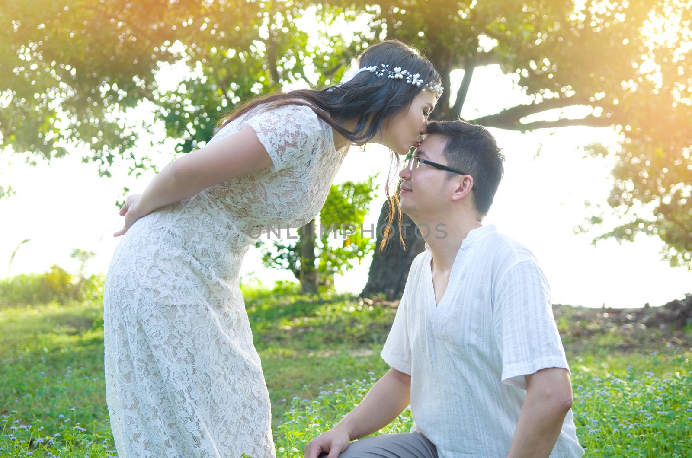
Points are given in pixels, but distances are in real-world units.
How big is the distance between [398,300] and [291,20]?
479 centimetres

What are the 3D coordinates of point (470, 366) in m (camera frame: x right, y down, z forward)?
(0.44, 0.48, 2.19)

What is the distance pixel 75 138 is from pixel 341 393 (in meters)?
5.87

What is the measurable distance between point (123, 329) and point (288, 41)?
7.20 meters

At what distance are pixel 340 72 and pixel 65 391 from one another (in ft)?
19.7

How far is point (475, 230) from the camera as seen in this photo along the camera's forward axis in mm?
2314

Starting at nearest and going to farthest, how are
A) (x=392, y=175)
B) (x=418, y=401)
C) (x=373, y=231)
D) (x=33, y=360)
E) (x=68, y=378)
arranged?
(x=418, y=401)
(x=392, y=175)
(x=68, y=378)
(x=33, y=360)
(x=373, y=231)

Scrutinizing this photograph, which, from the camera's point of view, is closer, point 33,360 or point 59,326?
point 33,360

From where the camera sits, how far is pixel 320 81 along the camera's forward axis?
329 inches

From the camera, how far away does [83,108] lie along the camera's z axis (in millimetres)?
8867

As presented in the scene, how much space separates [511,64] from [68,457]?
279 inches

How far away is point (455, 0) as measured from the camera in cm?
842

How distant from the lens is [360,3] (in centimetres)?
857

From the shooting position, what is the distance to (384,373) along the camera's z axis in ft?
20.1

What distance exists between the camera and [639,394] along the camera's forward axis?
15.3 feet

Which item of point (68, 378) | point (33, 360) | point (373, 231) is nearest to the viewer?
point (68, 378)

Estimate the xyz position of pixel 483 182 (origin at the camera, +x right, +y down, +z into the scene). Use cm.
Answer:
(56, -19, 253)

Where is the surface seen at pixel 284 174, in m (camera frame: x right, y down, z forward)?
(-0.24, -0.21, 2.38)

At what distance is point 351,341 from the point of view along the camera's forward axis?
8.15m

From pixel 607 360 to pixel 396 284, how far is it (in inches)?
170

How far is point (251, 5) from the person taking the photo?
802 centimetres

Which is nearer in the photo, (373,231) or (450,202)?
(450,202)

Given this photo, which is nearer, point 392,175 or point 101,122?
point 392,175
